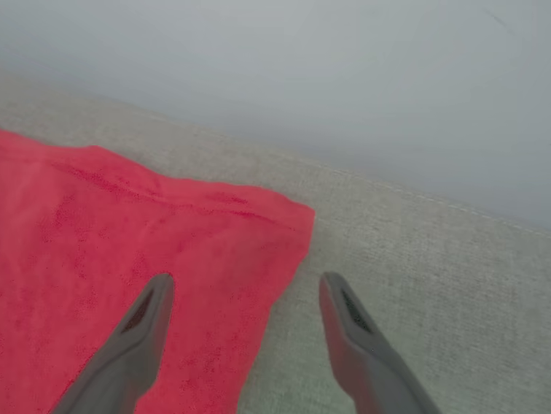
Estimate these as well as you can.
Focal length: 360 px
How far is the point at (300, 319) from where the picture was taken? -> 190 mm
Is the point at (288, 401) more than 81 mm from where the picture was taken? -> Yes
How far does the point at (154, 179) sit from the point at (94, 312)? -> 90 mm
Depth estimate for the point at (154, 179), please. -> 228 mm
